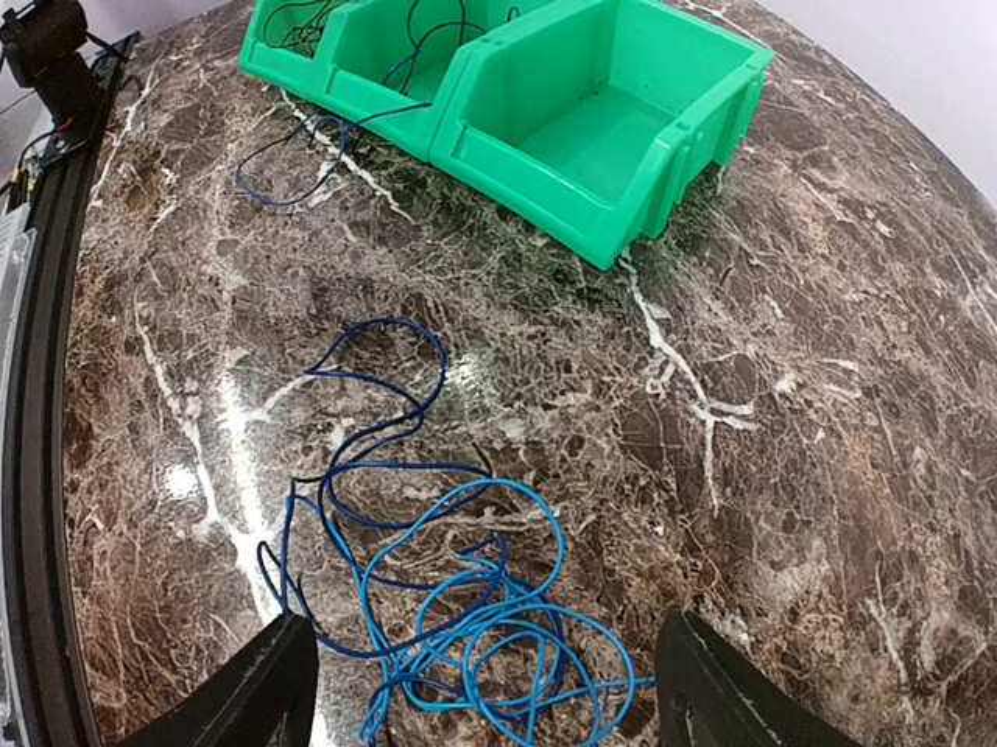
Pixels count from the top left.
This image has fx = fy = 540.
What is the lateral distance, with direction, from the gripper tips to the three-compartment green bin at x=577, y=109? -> Right by 6.2 cm.
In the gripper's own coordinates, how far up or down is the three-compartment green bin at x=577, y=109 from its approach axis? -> Up by 10.8 cm.
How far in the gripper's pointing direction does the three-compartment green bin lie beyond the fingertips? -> ~31.6 cm.
